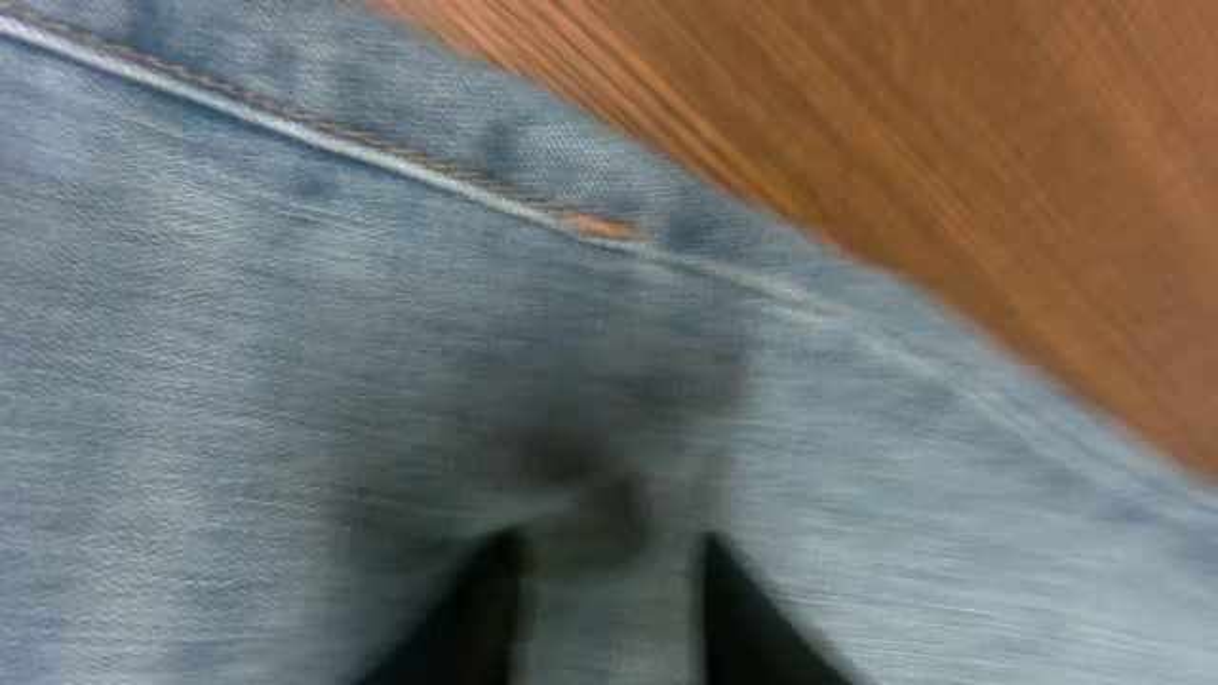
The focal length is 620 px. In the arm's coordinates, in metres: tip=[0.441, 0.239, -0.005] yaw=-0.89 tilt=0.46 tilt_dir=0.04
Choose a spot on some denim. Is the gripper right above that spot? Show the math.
Denim: at (400, 326)
Spot straight below the gripper: (586, 534)
Gap right in the image ≈ -0.029 m
Gap up in the image ≈ 0.036 m
Image right, in the arm's axes = (cos(yaw), sin(yaw)) = (cos(-0.89), sin(-0.89)) = (0.629, -0.777)
Image up, in the arm's axes = (-sin(yaw), cos(yaw)) = (0.777, 0.629)
Move = gap right × image right + gap up × image up = -0.029 × (0.629, -0.777) + 0.036 × (0.777, 0.629) = (0.010, 0.045) m
Goal = tip + move = (0.441, 0.239) + (0.010, 0.045) = (0.451, 0.284) m
Length of the move = √(0.010² + 0.045²) = 0.046 m
Lined up (within 0.02 m)? 0.046 ≥ 0.02, so no
